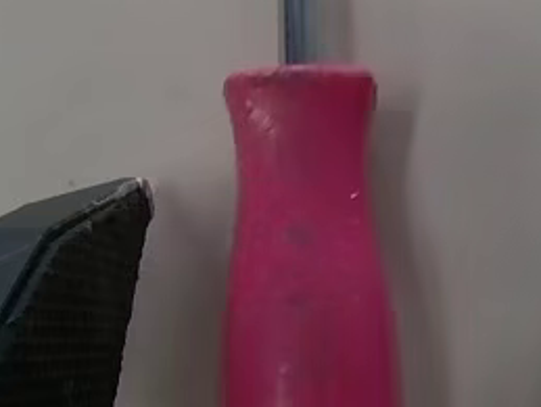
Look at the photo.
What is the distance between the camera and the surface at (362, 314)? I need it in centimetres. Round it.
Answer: Estimated at 9 cm.
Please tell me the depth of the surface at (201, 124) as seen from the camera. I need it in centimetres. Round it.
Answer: Roughly 11 cm from the viewpoint.
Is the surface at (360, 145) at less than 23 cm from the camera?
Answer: Yes.
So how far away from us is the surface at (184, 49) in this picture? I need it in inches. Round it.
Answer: Somewhere near 4 in.
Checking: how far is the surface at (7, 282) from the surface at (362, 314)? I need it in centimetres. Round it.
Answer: I get 4 cm.
